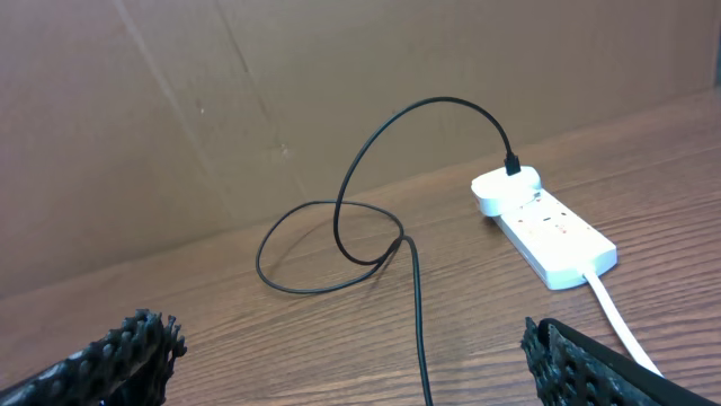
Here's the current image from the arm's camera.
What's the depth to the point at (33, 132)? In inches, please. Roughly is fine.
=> Roughly 25 inches
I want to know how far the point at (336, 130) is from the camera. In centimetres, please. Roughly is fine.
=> Roughly 60 centimetres
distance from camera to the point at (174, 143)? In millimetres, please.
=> Roughly 625 millimetres
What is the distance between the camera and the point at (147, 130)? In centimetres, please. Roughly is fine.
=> Roughly 62 centimetres
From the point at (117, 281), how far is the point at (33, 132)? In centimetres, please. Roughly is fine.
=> Roughly 30 centimetres
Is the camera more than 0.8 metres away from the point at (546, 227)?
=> No
